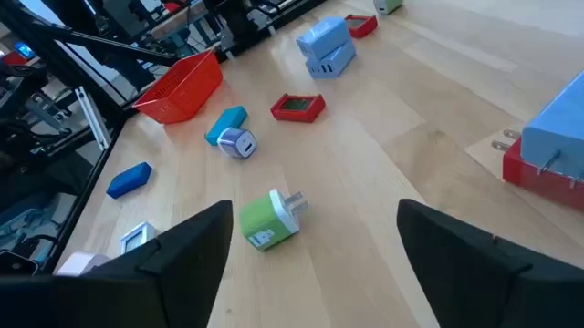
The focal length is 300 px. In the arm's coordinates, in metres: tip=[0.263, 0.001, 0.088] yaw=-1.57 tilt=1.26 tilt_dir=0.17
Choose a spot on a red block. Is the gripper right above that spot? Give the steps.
Red block: pixel (550, 185)
Spot straight below the gripper: (391, 319)
Error right in the picture ≈ 0.108 m
Error up in the picture ≈ 0.050 m
Picture right, in the arm's axes = (cos(yaw), sin(yaw)) = (cos(-1.57), sin(-1.57)) = (0.001, -1.000)
Picture up, in the arm's axes = (-sin(yaw), cos(yaw)) = (1.000, 0.001)
Move = error right × picture right + error up × picture up = 0.108 × (0.001, -1.000) + 0.050 × (1.000, 0.001) = (0.050, -0.108) m
New position = tip + move = (0.263, 0.001) + (0.050, -0.108) = (0.313, -0.107) m
Distance to move = √(0.050² + (-0.108)²) = 0.119 m
Lined up (within 0.02 m)? 0.119 ≥ 0.02, so no
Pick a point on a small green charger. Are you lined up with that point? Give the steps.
Small green charger: pixel (268, 215)
Spot straight below the gripper: (391, 319)
Error right in the picture ≈ -0.068 m
Error up in the picture ≈ 0.076 m
Picture right, in the arm's axes = (cos(yaw), sin(yaw)) = (cos(-1.57), sin(-1.57)) = (0.001, -1.000)
Picture up, in the arm's axes = (-sin(yaw), cos(yaw)) = (1.000, 0.001)
Move = error right × picture right + error up × picture up = -0.068 × (0.001, -1.000) + 0.076 × (1.000, 0.001) = (0.076, 0.068) m
New position = tip + move = (0.263, 0.001) + (0.076, 0.068) = (0.339, 0.069) m
Distance to move = √(0.076² + 0.068²) = 0.102 m
Lined up (within 0.02 m)? 0.102 ≥ 0.02, so no
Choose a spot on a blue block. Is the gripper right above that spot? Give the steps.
Blue block: pixel (130, 179)
Spot straight below the gripper: (391, 319)
Error right in the picture ≈ -0.310 m
Error up in the picture ≈ 0.235 m
Picture right, in the arm's axes = (cos(yaw), sin(yaw)) = (cos(-1.57), sin(-1.57)) = (0.001, -1.000)
Picture up, in the arm's axes = (-sin(yaw), cos(yaw)) = (1.000, 0.001)
Move = error right × picture right + error up × picture up = -0.310 × (0.001, -1.000) + 0.235 × (1.000, 0.001) = (0.235, 0.310) m
New position = tip + move = (0.263, 0.001) + (0.235, 0.310) = (0.498, 0.311) m
Distance to move = √(0.235² + 0.310²) = 0.389 m
Lined up (within 0.02 m)? 0.389 ≥ 0.02, so no
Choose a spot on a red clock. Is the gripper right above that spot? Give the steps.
Red clock: pixel (298, 108)
Spot straight below the gripper: (391, 319)
Error right in the picture ≈ -0.046 m
Error up in the picture ≈ 0.242 m
Picture right, in the arm's axes = (cos(yaw), sin(yaw)) = (cos(-1.57), sin(-1.57)) = (0.001, -1.000)
Picture up, in the arm's axes = (-sin(yaw), cos(yaw)) = (1.000, 0.001)
Move = error right × picture right + error up × picture up = -0.046 × (0.001, -1.000) + 0.242 × (1.000, 0.001) = (0.242, 0.046) m
New position = tip + move = (0.263, 0.001) + (0.242, 0.046) = (0.505, 0.047) m
Distance to move = √(0.242² + 0.046²) = 0.246 m
Lined up (within 0.02 m)? 0.246 ≥ 0.02, so no
